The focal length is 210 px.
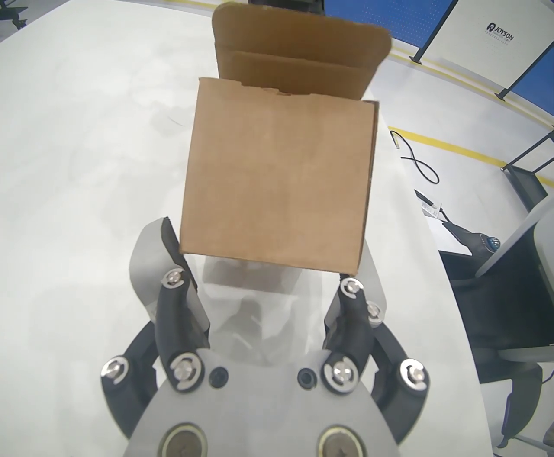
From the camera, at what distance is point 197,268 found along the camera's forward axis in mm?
156

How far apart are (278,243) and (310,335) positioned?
0.10 metres

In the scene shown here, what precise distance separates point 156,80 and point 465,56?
3843 millimetres

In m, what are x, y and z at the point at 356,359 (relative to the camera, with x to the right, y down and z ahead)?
(0.028, 0.039, 0.062)

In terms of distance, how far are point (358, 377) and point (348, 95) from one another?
4.60 inches

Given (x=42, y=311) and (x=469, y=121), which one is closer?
(x=42, y=311)

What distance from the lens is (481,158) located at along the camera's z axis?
155.8 cm

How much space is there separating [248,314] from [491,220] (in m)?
1.81

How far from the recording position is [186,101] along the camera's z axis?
9.65 inches

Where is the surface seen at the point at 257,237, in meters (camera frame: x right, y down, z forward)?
(-0.003, 0.002, 0.092)

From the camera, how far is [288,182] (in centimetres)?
9.3

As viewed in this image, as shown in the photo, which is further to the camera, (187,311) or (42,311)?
(42,311)

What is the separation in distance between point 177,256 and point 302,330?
0.11 metres

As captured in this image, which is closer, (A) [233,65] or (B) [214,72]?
(A) [233,65]

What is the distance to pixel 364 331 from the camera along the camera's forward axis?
0.07m

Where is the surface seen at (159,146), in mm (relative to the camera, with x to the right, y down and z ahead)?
(-105, -86, 204)

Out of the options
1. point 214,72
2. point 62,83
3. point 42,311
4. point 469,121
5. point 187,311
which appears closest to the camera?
point 187,311

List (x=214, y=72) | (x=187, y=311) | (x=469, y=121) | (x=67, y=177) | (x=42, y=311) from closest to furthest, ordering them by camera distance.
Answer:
(x=187, y=311) < (x=42, y=311) < (x=67, y=177) < (x=214, y=72) < (x=469, y=121)

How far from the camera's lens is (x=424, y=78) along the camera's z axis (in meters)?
2.15

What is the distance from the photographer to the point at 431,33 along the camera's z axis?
2099mm

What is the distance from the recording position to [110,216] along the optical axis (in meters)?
0.16

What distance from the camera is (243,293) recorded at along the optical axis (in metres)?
0.15

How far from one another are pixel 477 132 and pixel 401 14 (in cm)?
153.5
